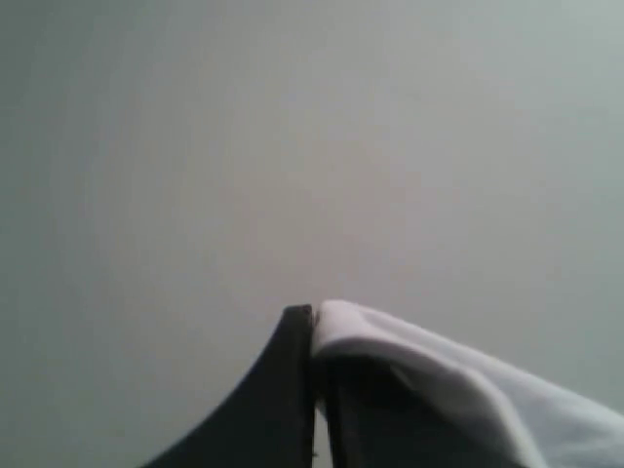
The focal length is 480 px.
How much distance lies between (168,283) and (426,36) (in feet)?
1.017

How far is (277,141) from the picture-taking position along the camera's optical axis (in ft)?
1.335

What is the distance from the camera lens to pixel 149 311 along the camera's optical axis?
37.1 centimetres

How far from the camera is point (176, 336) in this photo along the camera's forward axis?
0.368 meters

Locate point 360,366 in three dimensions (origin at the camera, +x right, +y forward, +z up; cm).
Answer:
(0.9, 8.6, -2.7)

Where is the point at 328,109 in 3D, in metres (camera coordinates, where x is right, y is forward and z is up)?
(0.015, 0.416, 0.089)

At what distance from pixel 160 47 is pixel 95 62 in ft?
0.184

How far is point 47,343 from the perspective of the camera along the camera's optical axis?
36.3cm

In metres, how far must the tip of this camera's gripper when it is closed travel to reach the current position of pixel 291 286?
0.262

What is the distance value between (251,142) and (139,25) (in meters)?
0.145

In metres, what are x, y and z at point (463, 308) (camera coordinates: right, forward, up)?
(0.121, 0.382, -0.076)

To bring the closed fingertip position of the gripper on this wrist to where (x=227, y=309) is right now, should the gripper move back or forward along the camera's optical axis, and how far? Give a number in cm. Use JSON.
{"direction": "forward", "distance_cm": 25.4}

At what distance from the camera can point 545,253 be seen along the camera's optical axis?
394 millimetres

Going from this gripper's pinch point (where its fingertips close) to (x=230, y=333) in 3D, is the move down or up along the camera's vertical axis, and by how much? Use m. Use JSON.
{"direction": "down", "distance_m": 0.062}

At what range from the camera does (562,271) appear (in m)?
0.391

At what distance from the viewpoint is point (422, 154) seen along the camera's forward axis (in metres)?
0.411

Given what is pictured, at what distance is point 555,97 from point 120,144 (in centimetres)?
37.7

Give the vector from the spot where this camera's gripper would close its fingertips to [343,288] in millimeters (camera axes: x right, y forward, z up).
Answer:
(25, 262, -28)

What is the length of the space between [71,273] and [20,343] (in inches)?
2.40

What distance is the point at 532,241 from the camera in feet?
1.302

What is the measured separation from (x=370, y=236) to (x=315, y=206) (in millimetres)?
51

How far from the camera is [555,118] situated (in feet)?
1.388
